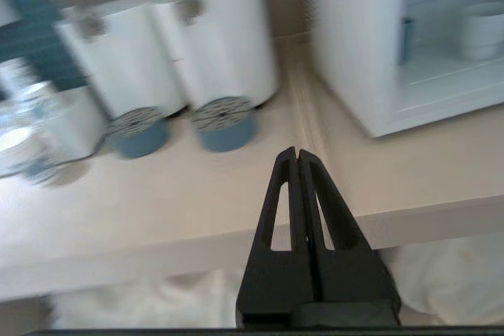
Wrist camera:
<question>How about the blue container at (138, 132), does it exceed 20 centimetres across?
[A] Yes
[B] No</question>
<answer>B</answer>
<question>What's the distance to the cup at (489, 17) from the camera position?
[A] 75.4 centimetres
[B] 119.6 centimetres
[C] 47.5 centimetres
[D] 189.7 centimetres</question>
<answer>C</answer>
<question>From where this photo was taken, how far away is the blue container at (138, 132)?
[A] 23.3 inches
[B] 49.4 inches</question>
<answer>A</answer>
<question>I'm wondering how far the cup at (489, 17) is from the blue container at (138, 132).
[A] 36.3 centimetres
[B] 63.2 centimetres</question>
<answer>B</answer>
